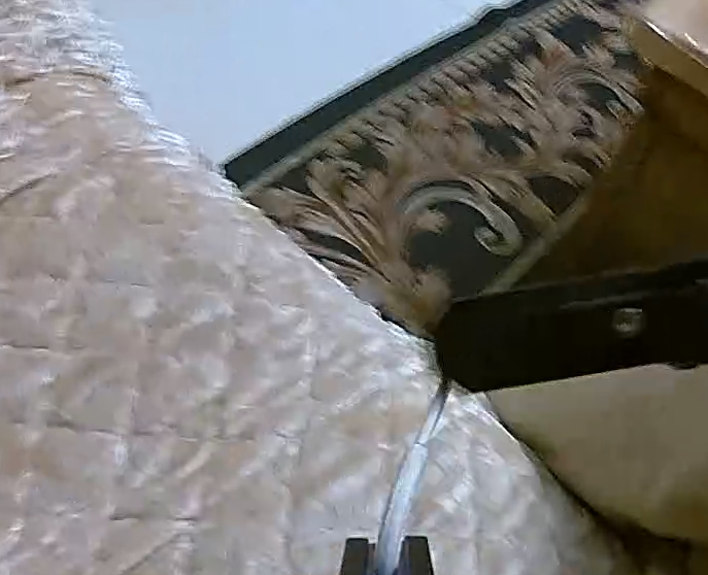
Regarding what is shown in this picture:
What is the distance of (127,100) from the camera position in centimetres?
52.5

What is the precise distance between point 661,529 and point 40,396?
1.014ft

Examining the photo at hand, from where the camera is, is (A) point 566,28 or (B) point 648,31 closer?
(B) point 648,31

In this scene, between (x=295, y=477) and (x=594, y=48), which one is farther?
(x=594, y=48)

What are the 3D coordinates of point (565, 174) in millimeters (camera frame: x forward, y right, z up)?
(1090, 309, 170)

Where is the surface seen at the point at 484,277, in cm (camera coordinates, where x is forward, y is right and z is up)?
(95.0, 16.3, 1.3)

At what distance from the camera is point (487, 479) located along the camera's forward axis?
36.4 cm

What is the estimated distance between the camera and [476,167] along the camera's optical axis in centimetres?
107.7

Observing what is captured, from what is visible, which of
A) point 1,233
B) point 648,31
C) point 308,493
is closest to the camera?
point 308,493

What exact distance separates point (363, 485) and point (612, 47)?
123.1 cm

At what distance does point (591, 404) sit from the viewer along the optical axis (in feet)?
1.212

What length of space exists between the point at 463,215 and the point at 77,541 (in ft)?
2.543

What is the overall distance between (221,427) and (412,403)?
3.87 inches

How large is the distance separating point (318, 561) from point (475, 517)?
7.8cm

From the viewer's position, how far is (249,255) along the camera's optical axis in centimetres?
43.6

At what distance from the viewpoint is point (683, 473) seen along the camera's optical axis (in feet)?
0.978

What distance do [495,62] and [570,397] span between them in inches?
38.75

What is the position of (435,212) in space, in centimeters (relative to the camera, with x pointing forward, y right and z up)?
(101.1, 10.7, 10.0)

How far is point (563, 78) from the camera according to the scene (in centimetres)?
124.8

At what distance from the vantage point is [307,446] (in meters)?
0.361

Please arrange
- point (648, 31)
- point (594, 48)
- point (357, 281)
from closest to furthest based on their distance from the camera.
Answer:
point (648, 31) < point (357, 281) < point (594, 48)

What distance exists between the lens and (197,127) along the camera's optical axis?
1086 millimetres

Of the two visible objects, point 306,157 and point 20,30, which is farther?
point 306,157
